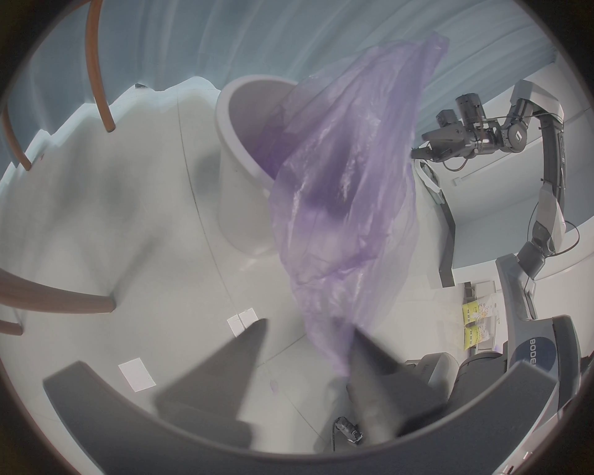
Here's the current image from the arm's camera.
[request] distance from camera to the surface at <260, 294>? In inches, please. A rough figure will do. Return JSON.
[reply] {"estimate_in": 12}
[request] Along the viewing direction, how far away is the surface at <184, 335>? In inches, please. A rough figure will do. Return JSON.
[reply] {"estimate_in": 9}
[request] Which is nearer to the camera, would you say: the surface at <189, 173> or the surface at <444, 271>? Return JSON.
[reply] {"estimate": "surface at <189, 173>"}
